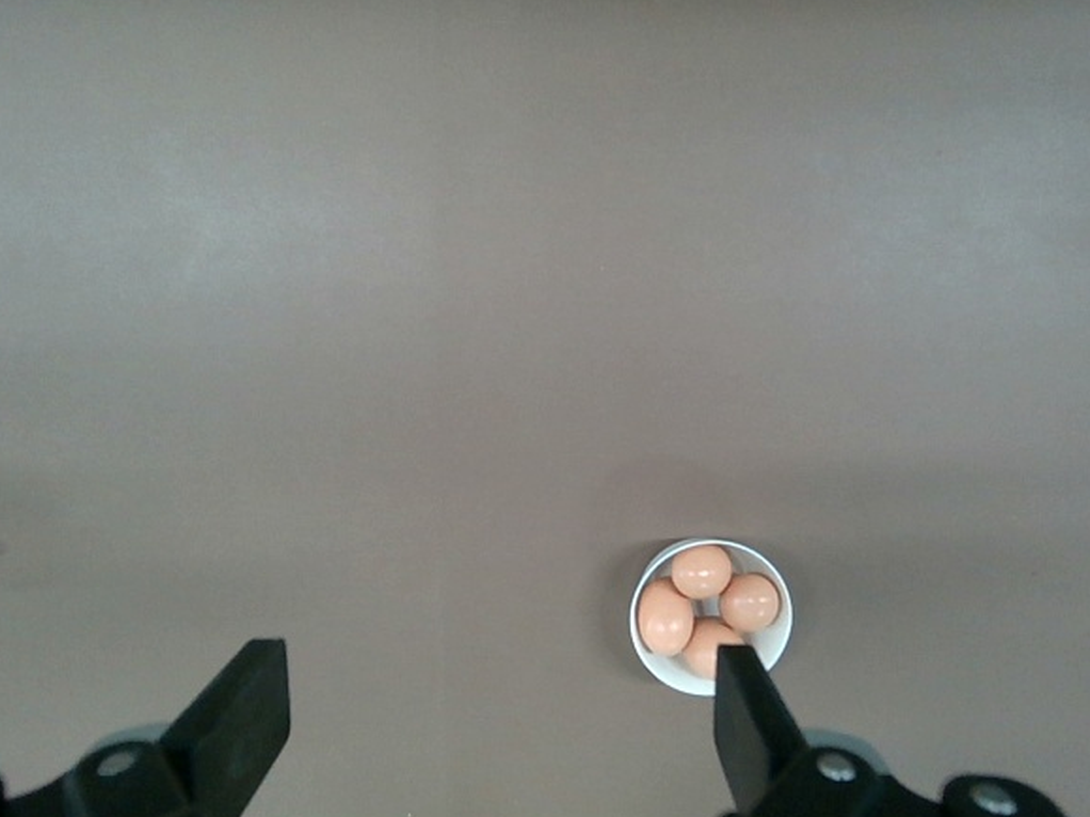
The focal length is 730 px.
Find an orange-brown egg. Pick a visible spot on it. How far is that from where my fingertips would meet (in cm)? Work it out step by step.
Where the fingertips would meet: at (508, 659), depth ≈ 16.4 cm
Orange-brown egg: at (750, 603), depth ≈ 53.0 cm
Forward = object depth − fingertip depth = 53.0 − 16.4 = 36.6 cm
Right of the fingertips ≈ 15.2 cm
Down from the fingertips ≈ 9.3 cm
Distance = √(forward² + right² + down²) = √(36.6² + 15.2² + 9.3²) = 40.7 cm
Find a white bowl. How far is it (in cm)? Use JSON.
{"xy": [750, 561], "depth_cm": 54.9}
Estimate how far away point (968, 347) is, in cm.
55.5
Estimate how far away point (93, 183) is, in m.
0.542
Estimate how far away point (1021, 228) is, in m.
0.546
